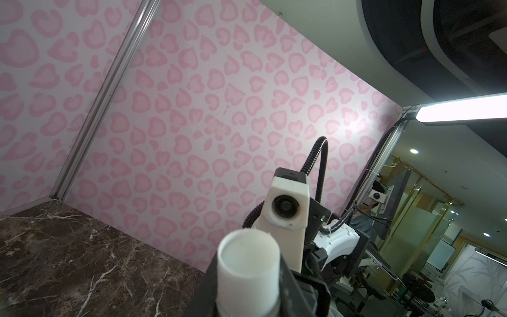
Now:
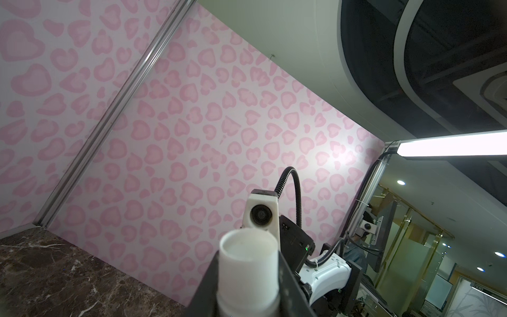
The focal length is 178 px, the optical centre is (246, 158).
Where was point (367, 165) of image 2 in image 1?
[381, 133]
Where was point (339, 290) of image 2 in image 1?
[345, 257]
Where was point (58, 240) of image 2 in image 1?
[74, 212]
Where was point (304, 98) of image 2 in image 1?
[314, 60]
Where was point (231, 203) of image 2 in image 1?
[237, 174]
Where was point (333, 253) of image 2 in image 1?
[343, 223]
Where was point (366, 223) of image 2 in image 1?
[375, 193]
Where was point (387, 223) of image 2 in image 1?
[398, 192]
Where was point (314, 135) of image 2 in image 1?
[325, 102]
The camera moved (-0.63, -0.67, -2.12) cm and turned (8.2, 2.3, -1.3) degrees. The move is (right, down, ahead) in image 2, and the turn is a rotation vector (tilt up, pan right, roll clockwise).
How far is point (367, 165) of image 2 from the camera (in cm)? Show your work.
In image 1: (381, 133)
Lens distortion: small
Without the rotation = (381, 133) rotated by (-8.2, -2.3, 1.3) degrees = (369, 162)
Parallax in y = 162 - 165 = -3 px, too small to triangulate
Estimated depth ≈ 79.9 cm
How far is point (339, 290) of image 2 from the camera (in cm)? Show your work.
In image 1: (345, 257)
Lens distortion: small, but non-square pixels can throw off triangulation
Estimated depth ≈ 36.3 cm
